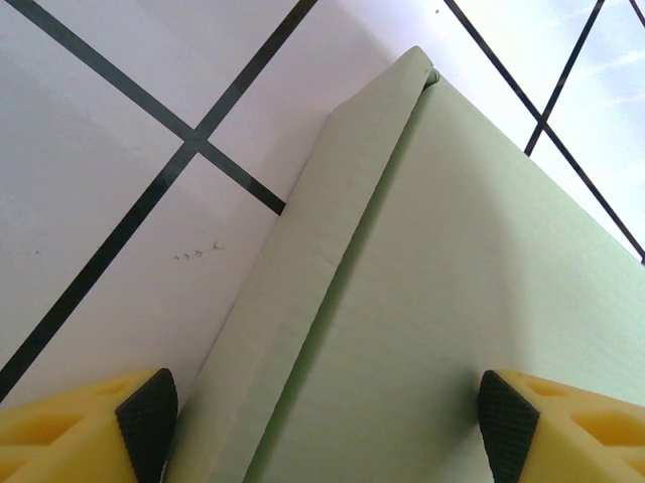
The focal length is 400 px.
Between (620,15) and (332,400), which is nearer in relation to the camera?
(332,400)

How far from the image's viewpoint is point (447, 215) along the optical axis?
9.3cm

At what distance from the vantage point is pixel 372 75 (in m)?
0.126

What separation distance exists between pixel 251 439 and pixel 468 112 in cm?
8.7

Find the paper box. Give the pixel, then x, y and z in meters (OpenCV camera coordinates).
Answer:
(454, 282), at (0.031, 0.009, 0.092)

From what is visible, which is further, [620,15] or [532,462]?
[620,15]

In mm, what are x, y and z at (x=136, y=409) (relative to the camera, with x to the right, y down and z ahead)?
(-36, 32, 77)

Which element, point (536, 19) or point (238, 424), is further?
point (536, 19)

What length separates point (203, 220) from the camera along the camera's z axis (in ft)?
0.334

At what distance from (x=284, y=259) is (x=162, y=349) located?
40mm

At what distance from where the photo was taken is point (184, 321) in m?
0.099

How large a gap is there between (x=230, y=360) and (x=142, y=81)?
69mm

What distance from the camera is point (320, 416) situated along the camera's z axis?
7.4cm

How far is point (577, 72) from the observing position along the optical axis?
176mm

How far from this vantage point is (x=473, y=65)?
146mm

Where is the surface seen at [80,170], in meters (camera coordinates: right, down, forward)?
(-0.054, -0.017, 0.089)

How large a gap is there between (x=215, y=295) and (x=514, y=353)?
78mm

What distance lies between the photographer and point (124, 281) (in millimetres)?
93
